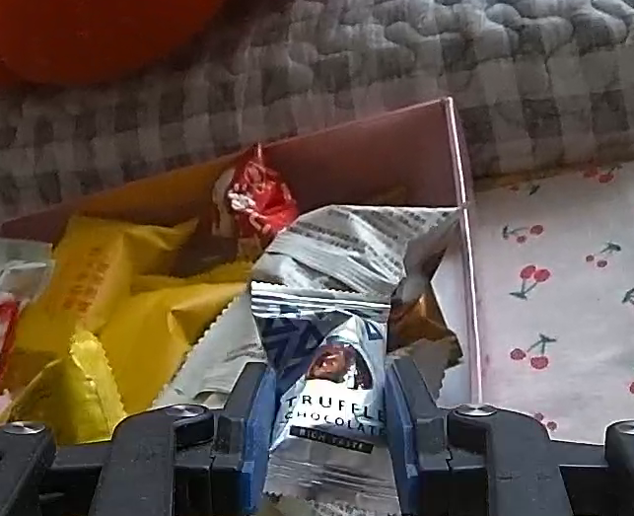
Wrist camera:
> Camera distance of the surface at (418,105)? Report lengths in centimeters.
roughly 30.6 centimeters
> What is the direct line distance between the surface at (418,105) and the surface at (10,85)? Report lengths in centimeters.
roughly 27.0 centimeters
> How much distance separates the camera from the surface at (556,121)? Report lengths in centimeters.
roughly 30.8 centimeters
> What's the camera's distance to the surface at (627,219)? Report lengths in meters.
roughly 0.275 meters
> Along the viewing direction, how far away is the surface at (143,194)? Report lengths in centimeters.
roughly 35.0 centimeters
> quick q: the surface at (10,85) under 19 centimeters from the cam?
no
